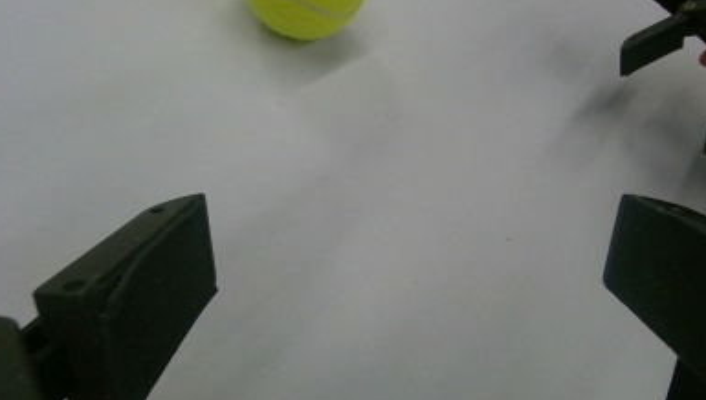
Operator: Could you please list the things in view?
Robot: A tennis ball and black gripper parts
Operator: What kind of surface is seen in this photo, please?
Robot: A plain, pale white or grey surface
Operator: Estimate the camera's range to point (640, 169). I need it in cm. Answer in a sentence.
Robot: It's roughly 27.1 cm from the lens.
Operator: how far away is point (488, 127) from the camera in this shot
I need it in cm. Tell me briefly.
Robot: Around 24.3 cm.
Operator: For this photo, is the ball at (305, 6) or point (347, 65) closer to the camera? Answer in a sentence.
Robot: The ball at (305, 6) is nearer.
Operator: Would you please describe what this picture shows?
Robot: Two dark gripper fingers frame a pale surface, with a yellow-green tennis ball partly visible at the top and part of another dark device at the upper right.
